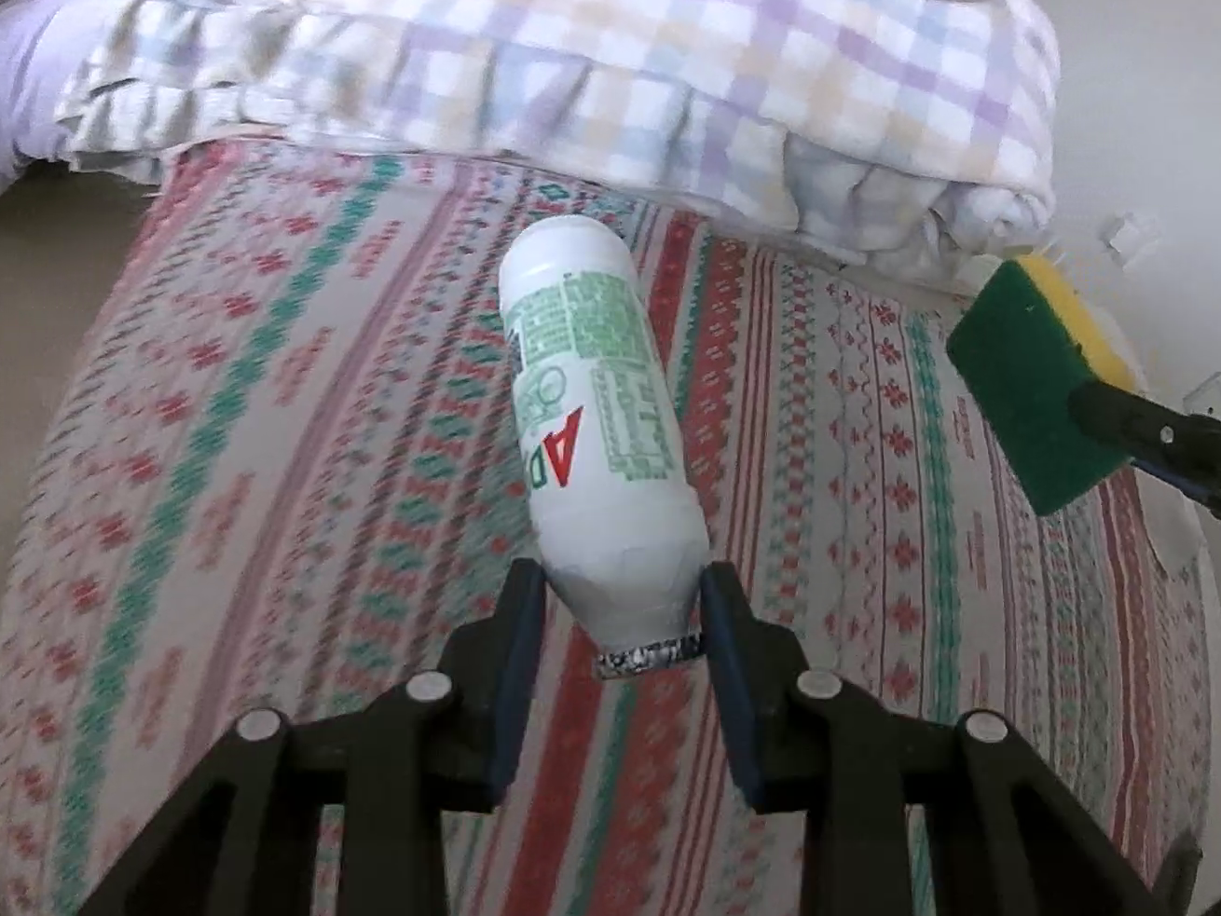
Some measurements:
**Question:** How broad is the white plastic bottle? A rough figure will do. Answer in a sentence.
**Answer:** The breadth of the white plastic bottle is about 4 cm.

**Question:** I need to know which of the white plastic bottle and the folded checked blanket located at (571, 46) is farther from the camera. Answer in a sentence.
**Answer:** When the white plastic bottle and the folded checked blanket are compared by camera distance, the farther is the folded checked blanket.

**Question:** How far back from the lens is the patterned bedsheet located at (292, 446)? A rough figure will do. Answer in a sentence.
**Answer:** The patterned bedsheet appears at a camera distance of 19 cm.

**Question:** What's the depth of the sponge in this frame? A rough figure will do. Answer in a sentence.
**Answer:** The camera is separated from the sponge by 17 cm.

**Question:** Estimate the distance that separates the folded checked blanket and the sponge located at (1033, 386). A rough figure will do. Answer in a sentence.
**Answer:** Going straight from the folded checked blanket to the sponge covers 23 cm.

